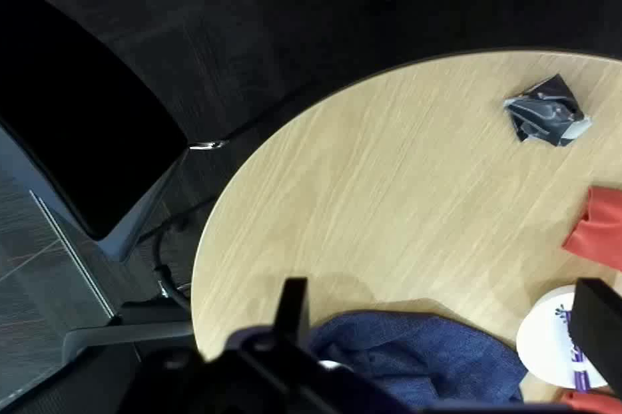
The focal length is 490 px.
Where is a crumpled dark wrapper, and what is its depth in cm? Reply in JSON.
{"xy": [548, 111], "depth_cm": 49.2}
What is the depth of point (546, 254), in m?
0.604
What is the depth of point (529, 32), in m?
1.165
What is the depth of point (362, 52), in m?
1.264
